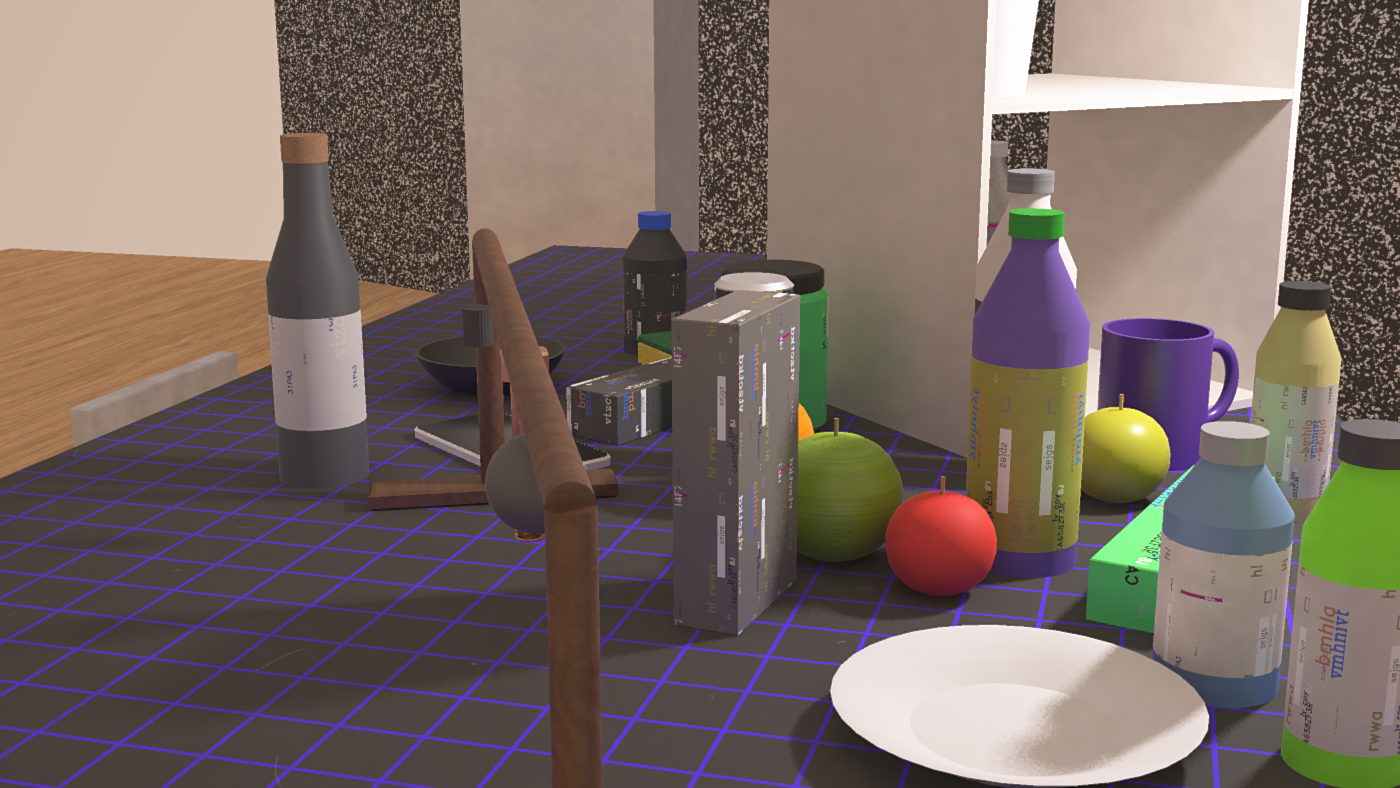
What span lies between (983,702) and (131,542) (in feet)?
1.73

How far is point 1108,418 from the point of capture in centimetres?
101.4

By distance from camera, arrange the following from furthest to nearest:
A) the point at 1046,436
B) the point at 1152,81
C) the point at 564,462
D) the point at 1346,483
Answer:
1. the point at 1152,81
2. the point at 1046,436
3. the point at 1346,483
4. the point at 564,462

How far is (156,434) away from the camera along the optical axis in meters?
1.20

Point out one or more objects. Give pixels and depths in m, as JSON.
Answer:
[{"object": "plate", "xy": [1019, 705], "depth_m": 0.732}, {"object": "cap", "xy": [477, 326], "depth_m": 0.935}]

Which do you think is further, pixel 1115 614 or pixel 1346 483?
pixel 1115 614

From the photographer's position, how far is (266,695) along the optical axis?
2.473ft

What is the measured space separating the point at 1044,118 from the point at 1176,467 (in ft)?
10.43

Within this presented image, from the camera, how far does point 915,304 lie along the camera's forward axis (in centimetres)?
116.2

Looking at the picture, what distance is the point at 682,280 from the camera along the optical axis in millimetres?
1441

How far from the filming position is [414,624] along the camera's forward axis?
0.84 m

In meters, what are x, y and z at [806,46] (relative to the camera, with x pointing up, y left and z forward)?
(0.270, -0.083, 1.241)

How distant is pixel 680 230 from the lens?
10.118 ft

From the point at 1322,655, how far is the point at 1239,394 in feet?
2.14

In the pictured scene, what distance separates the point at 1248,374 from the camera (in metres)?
1.29

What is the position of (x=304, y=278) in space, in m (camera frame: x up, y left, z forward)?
(0.075, 0.255, 1.031)

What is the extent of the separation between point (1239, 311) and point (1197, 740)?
695 millimetres

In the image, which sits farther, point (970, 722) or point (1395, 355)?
point (1395, 355)
